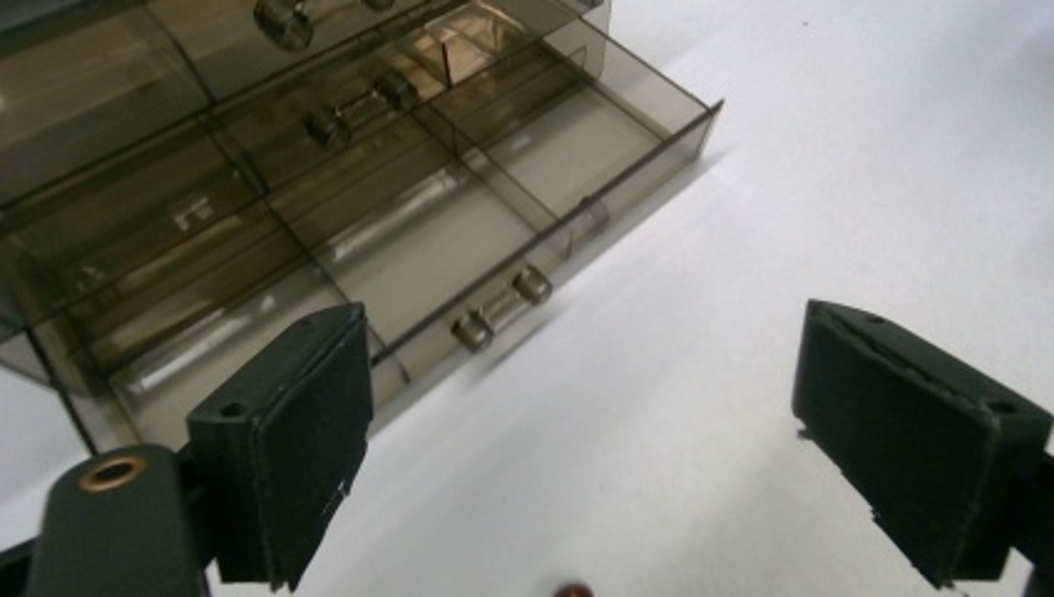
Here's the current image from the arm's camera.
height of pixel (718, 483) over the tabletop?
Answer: 0 millimetres
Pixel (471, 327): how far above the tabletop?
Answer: 20 millimetres
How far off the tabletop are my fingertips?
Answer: 66 millimetres
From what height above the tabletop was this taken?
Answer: 168 millimetres
